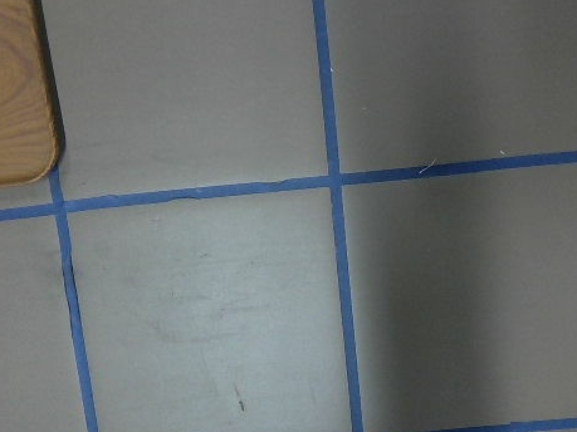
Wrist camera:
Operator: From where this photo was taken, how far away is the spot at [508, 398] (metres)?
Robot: 0.502 metres.
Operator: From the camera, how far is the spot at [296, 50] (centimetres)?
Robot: 49.1 centimetres.
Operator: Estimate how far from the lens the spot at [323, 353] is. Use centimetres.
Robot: 51.3 centimetres.
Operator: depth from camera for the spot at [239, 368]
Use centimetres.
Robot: 52.1 centimetres.
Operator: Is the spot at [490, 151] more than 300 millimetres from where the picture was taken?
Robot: Yes.
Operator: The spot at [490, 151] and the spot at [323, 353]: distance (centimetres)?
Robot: 22.8 centimetres.
